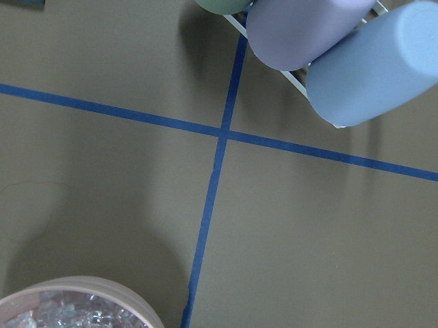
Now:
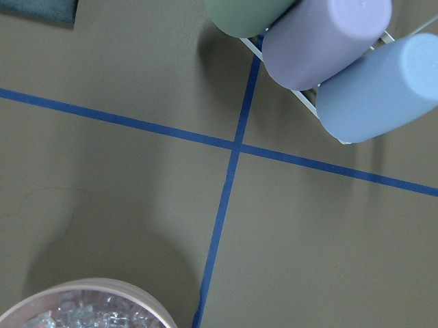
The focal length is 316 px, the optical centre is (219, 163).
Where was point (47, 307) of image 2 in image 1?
[27, 306]
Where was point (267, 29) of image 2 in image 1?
[251, 4]
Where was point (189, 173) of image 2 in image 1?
[174, 163]
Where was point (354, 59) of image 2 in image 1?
[345, 33]
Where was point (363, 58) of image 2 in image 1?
[355, 32]
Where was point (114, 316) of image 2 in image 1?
[97, 315]
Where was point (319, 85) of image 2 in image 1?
[309, 63]
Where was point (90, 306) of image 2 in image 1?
[72, 305]
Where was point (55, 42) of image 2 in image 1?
[25, 24]
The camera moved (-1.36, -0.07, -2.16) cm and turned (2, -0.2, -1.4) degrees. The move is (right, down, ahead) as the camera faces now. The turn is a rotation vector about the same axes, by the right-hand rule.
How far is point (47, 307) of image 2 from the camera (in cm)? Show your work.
In image 1: (27, 306)
Lens distortion: small
With the camera's turn undone = (27, 306) rotated by (-2, 0.2, 1.4) degrees = (22, 314)
Disparity in x = 22 - 47 = -25 px
Pixels from centre = 22 - 219 = -197 px
Depth = (focal length * move right - pixels from centre * move ahead) / disparity = (316 * (-1.36) - (-197) * (-2.16)) / (-25) = (-429.76 - 425.52) / (-25) = -855.28 / (-25) = 34.2 cm
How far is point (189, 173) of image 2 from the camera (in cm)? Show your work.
In image 1: (174, 163)
Lens distortion: small
With the camera's turn undone = (174, 163) rotated by (-2, 0.2, 1.4) degrees = (175, 173)
Disparity in x = 175 - 189 = -14 px
Pixels from centre = 175 - 219 = -44 px
Depth = (focal length * move right - pixels from centre * move ahead) / disparity = (316 * (-1.36) - (-44) * (-2.16)) / (-14) = (-429.76 - 95.04) / (-14) = -524.8 / (-14) = 37.5 cm
